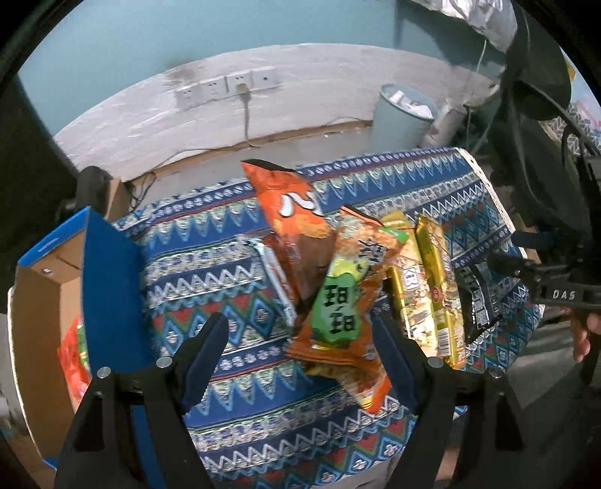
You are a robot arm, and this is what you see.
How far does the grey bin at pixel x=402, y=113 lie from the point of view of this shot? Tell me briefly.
The range from the camera to the grey bin at pixel x=402, y=113 is 60.5 cm.
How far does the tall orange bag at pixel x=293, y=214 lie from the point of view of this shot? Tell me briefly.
The range from the camera to the tall orange bag at pixel x=293, y=214 is 21.5 cm.
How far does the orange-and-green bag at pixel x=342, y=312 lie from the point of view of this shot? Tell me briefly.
The range from the camera to the orange-and-green bag at pixel x=342, y=312 is 18.2 cm.
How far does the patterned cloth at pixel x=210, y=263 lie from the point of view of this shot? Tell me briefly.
The range from the camera to the patterned cloth at pixel x=210, y=263 is 26.1 cm.
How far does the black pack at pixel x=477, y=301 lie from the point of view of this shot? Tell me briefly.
The range from the camera to the black pack at pixel x=477, y=301 is 23.9 cm.
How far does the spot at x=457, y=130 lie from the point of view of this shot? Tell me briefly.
The range from the camera to the spot at x=457, y=130 is 82.1 cm.
